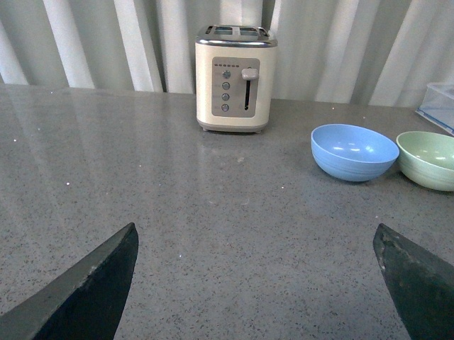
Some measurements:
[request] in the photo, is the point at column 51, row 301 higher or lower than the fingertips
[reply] Lower.
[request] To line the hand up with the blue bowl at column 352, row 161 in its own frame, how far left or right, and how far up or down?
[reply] 0.167 m to the right, 0.112 m down.
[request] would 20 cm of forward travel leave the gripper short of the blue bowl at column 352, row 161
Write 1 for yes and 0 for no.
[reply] 1
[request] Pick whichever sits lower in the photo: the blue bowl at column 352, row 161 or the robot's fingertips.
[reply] The robot's fingertips.
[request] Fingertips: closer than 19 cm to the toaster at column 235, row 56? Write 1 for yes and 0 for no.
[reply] 0
